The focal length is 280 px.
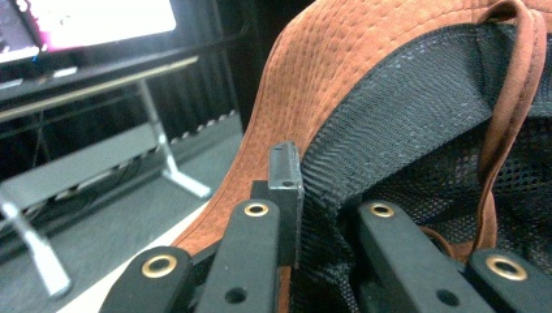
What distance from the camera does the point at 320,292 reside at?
0.279 feet

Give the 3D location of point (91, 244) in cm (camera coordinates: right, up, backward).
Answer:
(-90.7, -43.0, -137.9)

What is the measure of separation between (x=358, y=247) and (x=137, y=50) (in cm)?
190.4

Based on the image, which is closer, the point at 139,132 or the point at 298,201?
the point at 298,201

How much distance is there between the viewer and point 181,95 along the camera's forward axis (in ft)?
7.339

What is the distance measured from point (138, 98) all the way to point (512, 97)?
2.081m

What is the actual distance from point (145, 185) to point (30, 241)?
2.033 feet

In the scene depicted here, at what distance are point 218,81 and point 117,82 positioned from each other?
57.59 inches

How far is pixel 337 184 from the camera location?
81mm

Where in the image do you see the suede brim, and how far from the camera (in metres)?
(339,59), 0.104 metres

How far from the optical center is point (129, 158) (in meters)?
1.603

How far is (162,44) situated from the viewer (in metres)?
1.991

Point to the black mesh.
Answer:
(402, 123)

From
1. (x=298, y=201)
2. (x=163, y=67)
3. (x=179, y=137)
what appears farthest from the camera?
(x=179, y=137)

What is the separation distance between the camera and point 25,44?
3.768 feet

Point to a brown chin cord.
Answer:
(505, 118)

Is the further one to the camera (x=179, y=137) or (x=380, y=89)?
(x=179, y=137)

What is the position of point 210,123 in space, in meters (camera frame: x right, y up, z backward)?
(-0.580, 0.296, -2.491)

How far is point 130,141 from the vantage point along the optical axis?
1.587 metres

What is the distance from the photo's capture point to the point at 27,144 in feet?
4.788
